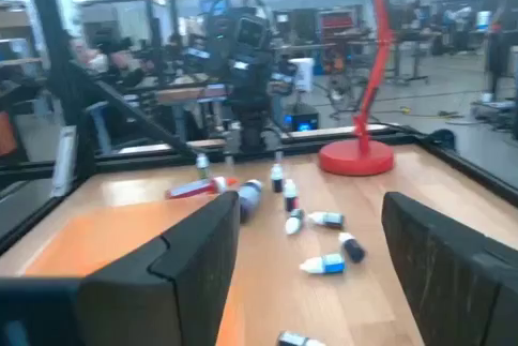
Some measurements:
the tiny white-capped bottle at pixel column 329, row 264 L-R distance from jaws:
right 1.5 inches
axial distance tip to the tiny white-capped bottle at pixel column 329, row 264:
8.4 inches
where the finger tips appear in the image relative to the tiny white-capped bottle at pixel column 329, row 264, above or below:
above
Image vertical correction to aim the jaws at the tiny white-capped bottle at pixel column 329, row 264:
down
